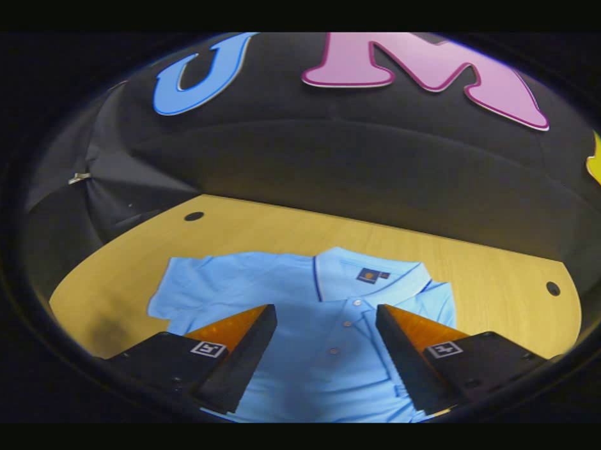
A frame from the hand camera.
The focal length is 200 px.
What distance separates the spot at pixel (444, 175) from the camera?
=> 240 millimetres
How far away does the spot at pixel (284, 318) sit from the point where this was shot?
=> 216 millimetres
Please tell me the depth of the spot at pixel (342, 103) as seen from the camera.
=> 231 millimetres
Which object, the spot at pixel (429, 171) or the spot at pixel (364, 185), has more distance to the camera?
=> the spot at pixel (364, 185)
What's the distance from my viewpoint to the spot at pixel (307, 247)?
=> 369 millimetres
